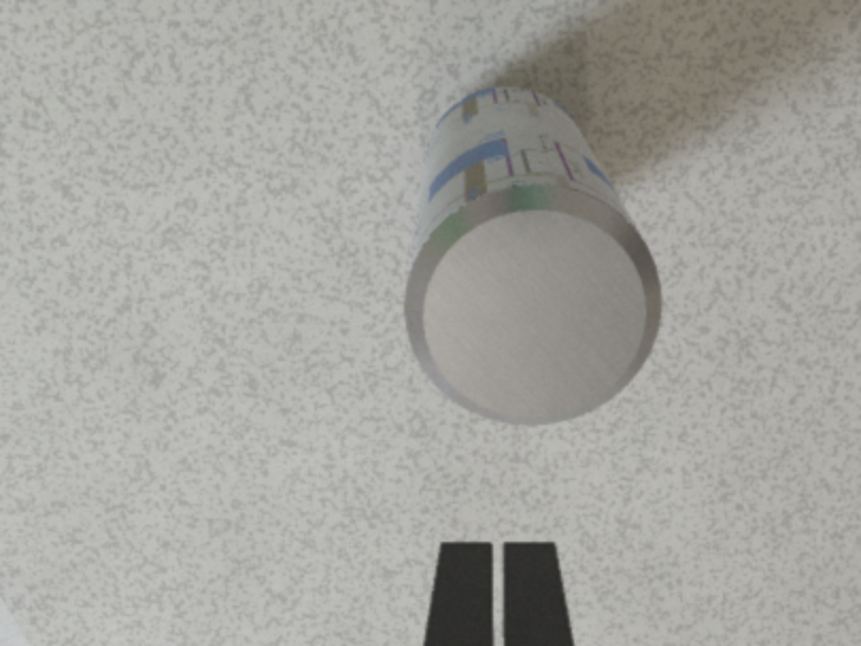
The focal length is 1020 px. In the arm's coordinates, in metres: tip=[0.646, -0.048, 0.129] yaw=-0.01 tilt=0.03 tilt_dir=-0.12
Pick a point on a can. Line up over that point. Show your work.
Can: pixel (526, 266)
Going straight down, the gripper lands at: (479, 297)
Error right in the picture ~ 0.009 m
Error up in the picture ~ 0.006 m
Picture right, in the arm's axes = (cos(yaw), sin(yaw)) = (cos(-0.01), sin(-0.01)) = (1.000, -0.010)
Picture up, in the arm's axes = (-sin(yaw), cos(yaw)) = (0.010, 1.000)
Move = error right * picture right + error up * picture up = 0.009 * (1.000, -0.010) + 0.006 * (0.010, 1.000) = (0.009, 0.006) m
Target = tip + move = (0.646, -0.048) + (0.009, 0.006) = (0.655, -0.042) m
Distance to move = sqrt(0.009**2 + 0.006**2) = 0.011 m
Lined up before moving (within 0.02 m)? 0.011 < 0.02, so yes
